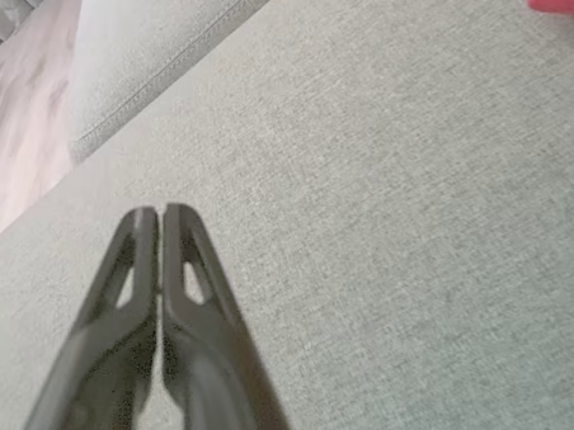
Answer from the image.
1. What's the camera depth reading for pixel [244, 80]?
375 mm.
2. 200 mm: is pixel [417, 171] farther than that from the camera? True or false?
True.
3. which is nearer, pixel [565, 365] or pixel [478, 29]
Pixel [565, 365].
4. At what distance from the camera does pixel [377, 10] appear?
326 mm.
